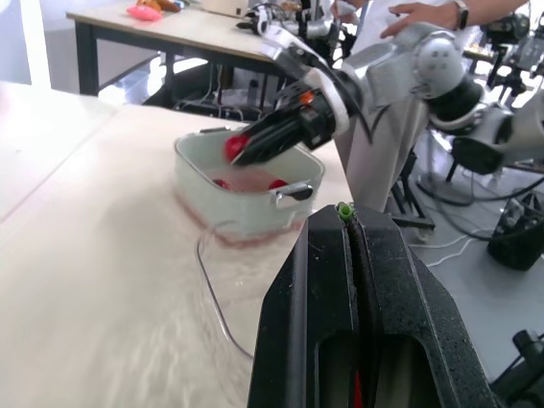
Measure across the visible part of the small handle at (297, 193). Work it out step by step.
Physical size ≈ 4.5 cm
Edges: (273, 201), (313, 188)
Size in pixels = √((313 - 273)² + (201 - 188)²) = 42 px
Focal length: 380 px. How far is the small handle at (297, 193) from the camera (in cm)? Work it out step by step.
Distance from the camera = focal length × physical size / size in pixels = 380 × 4.5 / 42 = 40.7 cm
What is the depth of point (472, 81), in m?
0.412
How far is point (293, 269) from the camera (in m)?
0.069
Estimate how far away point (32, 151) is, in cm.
49.2
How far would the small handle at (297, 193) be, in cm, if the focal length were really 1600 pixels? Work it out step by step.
Distance from the camera = focal length × physical size / size in pixels = 1600 × 4.5 / 42 = 171.4 cm
